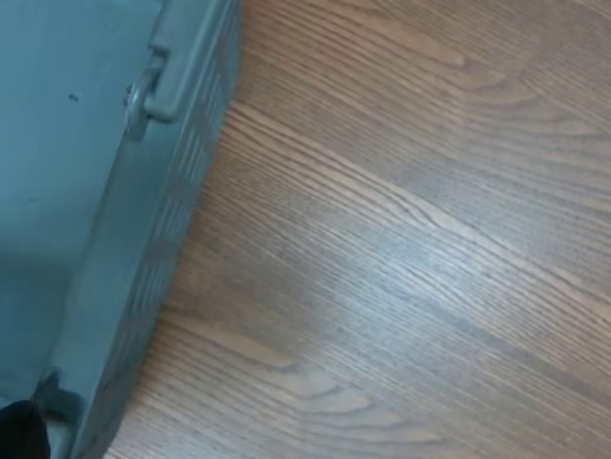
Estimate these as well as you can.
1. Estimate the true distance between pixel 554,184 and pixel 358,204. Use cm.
16.3 centimeters
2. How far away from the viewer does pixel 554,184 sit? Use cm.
43.9 centimeters
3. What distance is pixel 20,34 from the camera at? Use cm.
42.6 centimeters
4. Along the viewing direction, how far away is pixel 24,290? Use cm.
41.3 centimeters
